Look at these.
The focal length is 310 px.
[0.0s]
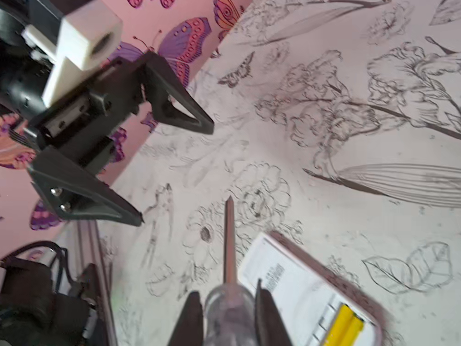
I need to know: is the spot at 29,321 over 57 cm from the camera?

No.

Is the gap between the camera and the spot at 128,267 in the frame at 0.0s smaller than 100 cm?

Yes.

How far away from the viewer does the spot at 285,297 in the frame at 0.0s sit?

Looks like 30.6 cm.

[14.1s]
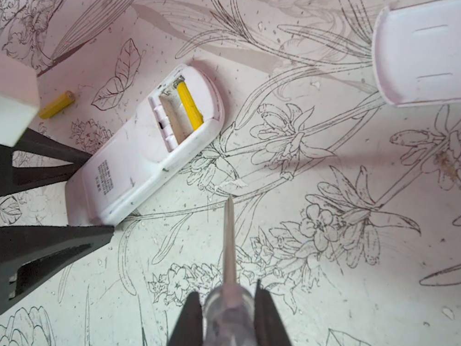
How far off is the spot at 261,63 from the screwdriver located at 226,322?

Estimated: 15.2 cm.

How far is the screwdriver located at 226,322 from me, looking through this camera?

That's 8.3 cm.

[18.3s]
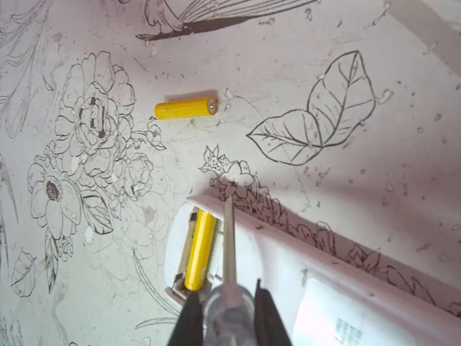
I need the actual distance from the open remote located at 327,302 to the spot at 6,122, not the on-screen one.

Close to 37.0 cm.

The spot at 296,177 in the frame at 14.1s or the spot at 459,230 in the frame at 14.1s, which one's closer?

The spot at 459,230 in the frame at 14.1s is closest.

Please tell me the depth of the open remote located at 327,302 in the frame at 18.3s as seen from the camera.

About 13.1 cm.

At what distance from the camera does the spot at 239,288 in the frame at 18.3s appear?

Maybe 9.6 cm.

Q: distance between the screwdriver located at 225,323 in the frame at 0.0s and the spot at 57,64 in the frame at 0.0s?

It's about 18.6 cm.

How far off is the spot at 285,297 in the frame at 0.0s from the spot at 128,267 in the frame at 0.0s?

roughly 30.1 cm

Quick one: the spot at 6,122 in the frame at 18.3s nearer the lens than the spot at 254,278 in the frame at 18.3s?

No.

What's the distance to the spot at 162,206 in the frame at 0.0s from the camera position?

Somewhere near 53.0 cm.

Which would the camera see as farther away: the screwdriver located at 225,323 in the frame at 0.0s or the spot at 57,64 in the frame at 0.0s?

The spot at 57,64 in the frame at 0.0s, by depth.

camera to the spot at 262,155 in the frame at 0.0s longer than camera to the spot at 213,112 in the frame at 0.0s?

No.

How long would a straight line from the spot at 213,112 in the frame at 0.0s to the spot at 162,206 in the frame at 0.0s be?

The distance is about 17.8 cm.

